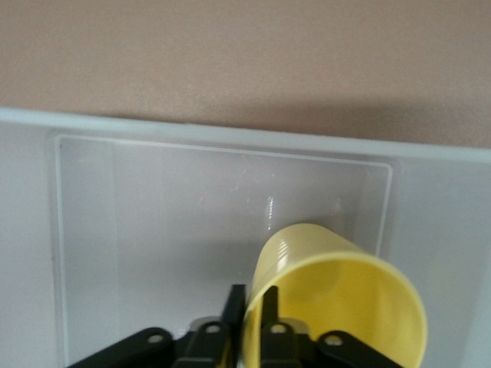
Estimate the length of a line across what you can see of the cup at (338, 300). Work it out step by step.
True span ≈ 7.6 cm
Opposite edges: (247, 311), (416, 291)
Span in the image = sqrt((416 - 247)^2 + (311 - 291)^2) = 170 px
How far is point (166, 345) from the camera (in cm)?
10.8
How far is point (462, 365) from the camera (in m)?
0.23
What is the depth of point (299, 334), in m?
0.12
